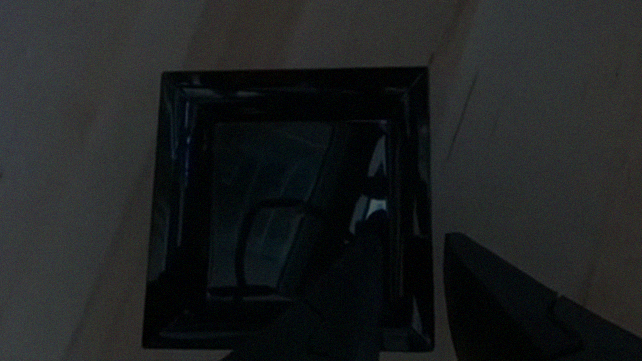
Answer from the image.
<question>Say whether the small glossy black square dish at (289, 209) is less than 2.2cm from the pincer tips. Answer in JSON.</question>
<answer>{"result": false}</answer>
